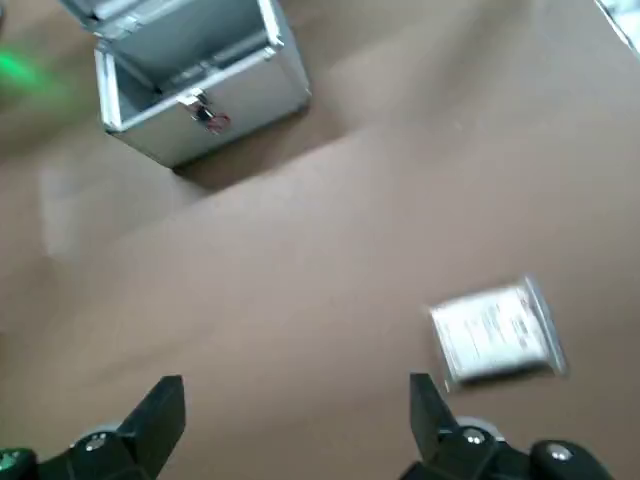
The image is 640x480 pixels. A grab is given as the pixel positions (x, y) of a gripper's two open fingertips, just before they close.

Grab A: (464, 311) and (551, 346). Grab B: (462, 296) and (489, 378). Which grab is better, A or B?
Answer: B

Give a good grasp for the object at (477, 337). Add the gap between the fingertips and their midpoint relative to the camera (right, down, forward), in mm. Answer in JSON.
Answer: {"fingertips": [[476, 290], [506, 377]], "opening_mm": 90, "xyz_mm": [175, 94, 398]}

